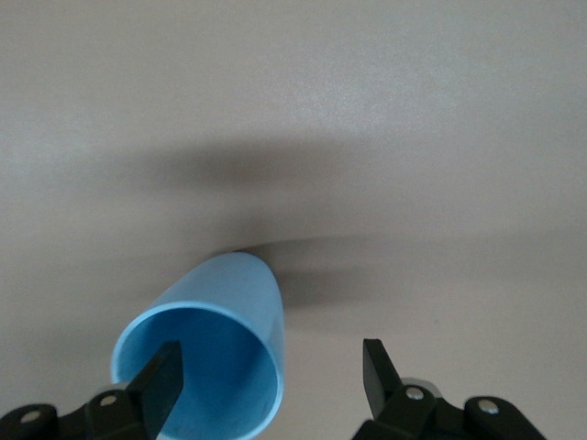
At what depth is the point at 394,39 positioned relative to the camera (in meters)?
0.22

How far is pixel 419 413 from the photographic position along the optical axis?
98mm

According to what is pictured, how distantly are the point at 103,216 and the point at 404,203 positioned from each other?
0.21 m

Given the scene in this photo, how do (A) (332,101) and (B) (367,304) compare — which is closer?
(A) (332,101)

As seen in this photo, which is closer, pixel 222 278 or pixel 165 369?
pixel 165 369

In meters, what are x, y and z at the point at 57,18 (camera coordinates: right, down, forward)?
(-0.148, -0.126, 0.219)

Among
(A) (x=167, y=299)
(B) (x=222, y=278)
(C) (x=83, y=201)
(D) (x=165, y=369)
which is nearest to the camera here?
(D) (x=165, y=369)

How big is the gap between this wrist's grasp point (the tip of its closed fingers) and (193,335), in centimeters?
8.4

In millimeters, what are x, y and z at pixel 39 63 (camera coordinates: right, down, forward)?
(-164, -101, 225)

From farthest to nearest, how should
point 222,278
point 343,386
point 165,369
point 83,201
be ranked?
point 343,386 → point 83,201 → point 222,278 → point 165,369

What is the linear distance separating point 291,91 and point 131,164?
11.8 cm

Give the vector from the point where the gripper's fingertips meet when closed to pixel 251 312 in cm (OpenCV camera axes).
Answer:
(-0.9, -1.9, -0.4)

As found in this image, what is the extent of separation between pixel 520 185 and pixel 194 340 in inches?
9.26

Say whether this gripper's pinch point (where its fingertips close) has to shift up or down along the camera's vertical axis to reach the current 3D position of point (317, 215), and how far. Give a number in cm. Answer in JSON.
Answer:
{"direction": "up", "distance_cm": 6.4}

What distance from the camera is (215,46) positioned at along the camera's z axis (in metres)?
0.22

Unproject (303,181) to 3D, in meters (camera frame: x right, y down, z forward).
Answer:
(0.005, -0.027, 0.239)

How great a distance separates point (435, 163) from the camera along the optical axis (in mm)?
233

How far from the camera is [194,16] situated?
216 mm

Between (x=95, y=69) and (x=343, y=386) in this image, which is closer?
(x=95, y=69)

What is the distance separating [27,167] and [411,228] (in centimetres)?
26.7

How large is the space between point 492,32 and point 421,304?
0.599 ft

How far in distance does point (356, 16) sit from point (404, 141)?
0.269 ft

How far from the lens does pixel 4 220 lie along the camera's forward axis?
25.0 centimetres

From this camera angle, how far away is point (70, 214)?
0.814ft

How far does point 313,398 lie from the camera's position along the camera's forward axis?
0.916ft

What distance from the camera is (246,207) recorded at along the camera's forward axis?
0.803 ft

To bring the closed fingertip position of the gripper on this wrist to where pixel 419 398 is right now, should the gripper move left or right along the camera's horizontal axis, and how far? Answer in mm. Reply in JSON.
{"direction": "right", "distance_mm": 48}
